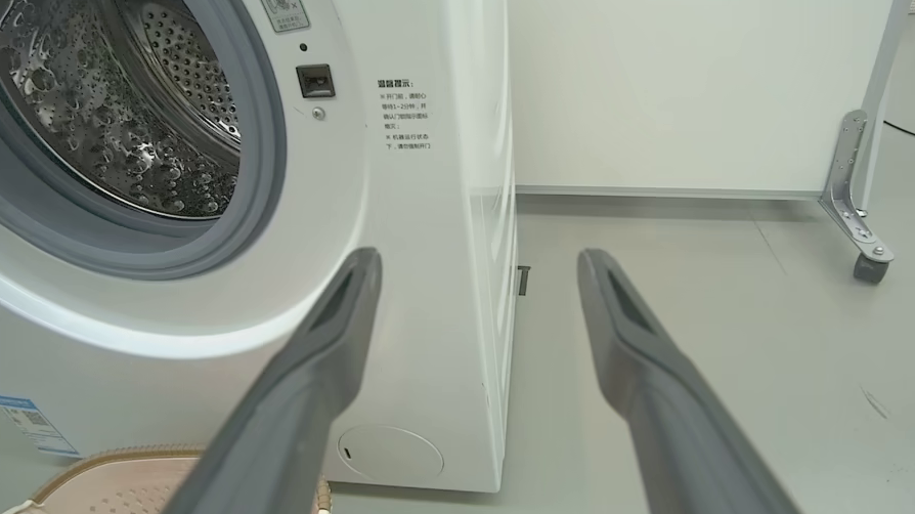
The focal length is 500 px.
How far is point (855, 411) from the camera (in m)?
0.591
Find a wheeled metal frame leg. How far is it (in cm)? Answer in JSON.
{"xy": [875, 257], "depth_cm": 74.8}
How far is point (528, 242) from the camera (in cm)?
93.5
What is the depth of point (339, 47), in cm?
29.7
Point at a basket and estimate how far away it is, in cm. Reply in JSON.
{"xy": [93, 508], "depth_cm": 45.7}
